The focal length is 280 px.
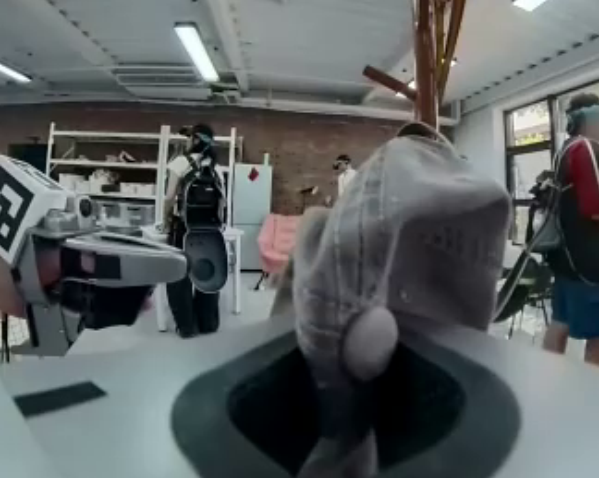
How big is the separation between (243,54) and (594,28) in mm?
4178

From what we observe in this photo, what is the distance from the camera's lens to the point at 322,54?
9.857 feet

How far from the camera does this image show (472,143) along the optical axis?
3996mm

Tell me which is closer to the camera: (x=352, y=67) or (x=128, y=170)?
(x=352, y=67)

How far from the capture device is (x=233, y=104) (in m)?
4.182

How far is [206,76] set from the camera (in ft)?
10.033

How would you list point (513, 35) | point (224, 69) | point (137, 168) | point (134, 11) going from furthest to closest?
point (137, 168)
point (224, 69)
point (134, 11)
point (513, 35)

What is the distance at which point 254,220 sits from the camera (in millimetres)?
4018

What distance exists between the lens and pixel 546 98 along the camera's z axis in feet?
8.209

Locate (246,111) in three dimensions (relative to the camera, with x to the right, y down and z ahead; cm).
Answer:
(-94.0, -207.8, 436.1)

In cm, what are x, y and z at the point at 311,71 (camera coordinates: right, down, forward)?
(10.6, -237.9, 351.9)

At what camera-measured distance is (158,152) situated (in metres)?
4.239

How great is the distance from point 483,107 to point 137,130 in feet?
19.423

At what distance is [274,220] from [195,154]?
6.583 feet

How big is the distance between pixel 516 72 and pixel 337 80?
263.2cm

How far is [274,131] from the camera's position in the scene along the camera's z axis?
4437mm

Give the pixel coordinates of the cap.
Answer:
(400,235)

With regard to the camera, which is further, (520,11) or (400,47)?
(400,47)
